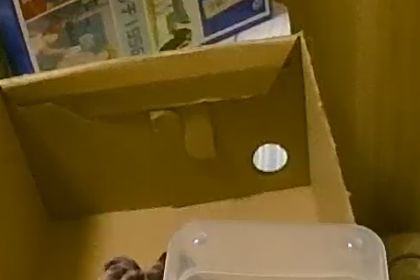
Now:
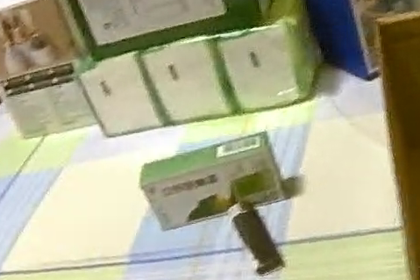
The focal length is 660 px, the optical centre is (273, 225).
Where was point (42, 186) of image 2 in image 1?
out of view
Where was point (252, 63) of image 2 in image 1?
out of view
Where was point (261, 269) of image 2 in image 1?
out of view
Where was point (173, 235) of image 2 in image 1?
out of view
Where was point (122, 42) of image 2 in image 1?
out of view
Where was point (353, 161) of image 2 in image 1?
out of view
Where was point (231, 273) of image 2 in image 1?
out of view
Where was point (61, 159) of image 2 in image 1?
out of view
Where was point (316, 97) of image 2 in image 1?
out of view
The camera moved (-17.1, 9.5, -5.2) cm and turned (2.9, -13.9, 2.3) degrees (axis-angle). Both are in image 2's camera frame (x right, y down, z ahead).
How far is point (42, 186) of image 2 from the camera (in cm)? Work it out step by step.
Match in image 1: out of view, so can't triangulate
Depth by eye ≈ 72.7 cm
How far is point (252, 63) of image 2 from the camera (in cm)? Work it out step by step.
Match in image 1: out of view, so can't triangulate
Depth by eye ≈ 68.1 cm
